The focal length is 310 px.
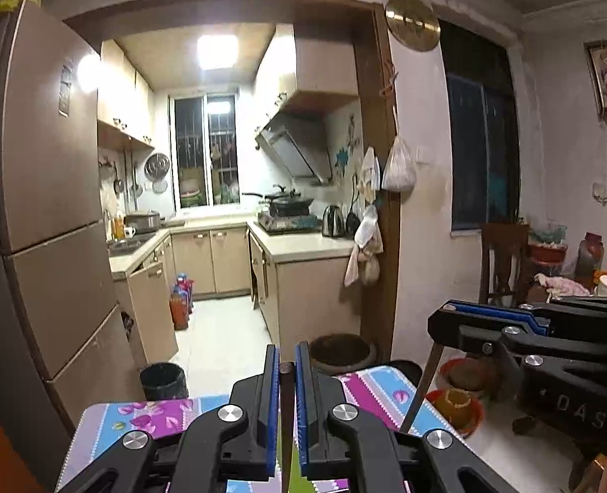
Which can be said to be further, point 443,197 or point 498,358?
point 443,197

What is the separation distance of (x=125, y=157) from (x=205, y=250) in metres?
1.380

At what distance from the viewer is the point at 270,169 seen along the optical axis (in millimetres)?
3289

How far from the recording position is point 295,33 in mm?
1414

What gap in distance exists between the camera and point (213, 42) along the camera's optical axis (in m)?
1.961

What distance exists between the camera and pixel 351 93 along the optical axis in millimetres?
1570

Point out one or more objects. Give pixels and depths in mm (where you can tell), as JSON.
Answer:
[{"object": "wooden chair", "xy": [503, 255], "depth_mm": 1689}, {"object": "dark wooden chopstick", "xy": [286, 431]}]

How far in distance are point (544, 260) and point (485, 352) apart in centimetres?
204.7

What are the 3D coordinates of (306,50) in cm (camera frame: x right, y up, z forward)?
(3.0, 107.8, 145.2)

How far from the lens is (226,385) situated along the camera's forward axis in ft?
5.657

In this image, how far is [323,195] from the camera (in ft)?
7.822

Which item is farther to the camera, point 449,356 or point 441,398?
point 449,356

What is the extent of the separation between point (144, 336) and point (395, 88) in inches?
74.71

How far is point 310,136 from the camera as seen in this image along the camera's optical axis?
2.173 m

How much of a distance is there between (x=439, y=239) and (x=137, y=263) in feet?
5.714

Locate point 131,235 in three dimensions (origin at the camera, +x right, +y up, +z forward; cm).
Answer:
(-155.2, 12.2, 250.4)

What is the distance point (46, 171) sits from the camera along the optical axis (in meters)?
0.621

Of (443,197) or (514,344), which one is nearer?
(514,344)
